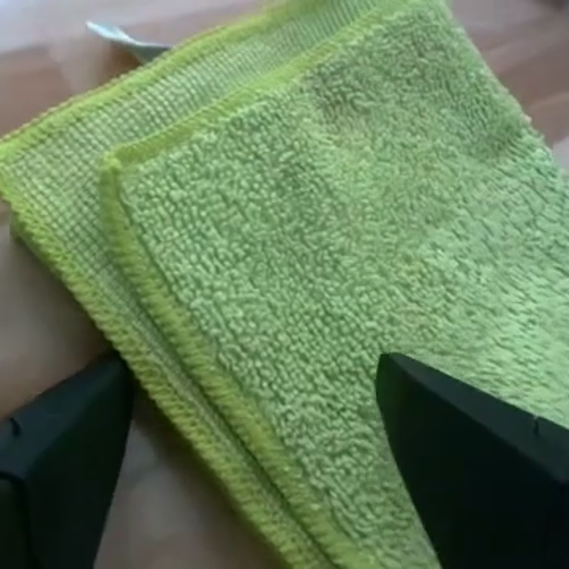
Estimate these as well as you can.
Fingers up or down in cam image for the towel located at (297, 204)	up
the towel located at (297, 204) z-depth	11 cm
